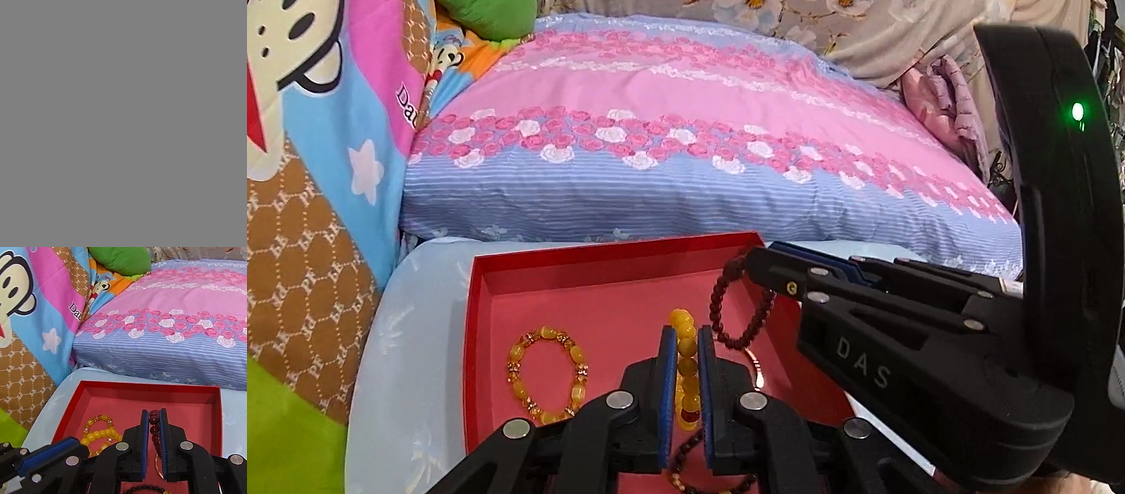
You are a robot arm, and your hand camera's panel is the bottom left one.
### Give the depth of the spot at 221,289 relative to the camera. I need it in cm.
about 42.0 centimeters

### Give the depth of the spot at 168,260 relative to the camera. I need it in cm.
about 78.4 centimeters

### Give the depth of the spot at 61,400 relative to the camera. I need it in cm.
about 34.9 centimeters

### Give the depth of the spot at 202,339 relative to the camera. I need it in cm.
about 28.9 centimeters

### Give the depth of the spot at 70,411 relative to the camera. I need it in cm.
about 26.8 centimeters

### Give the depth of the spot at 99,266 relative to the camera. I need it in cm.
about 65.6 centimeters

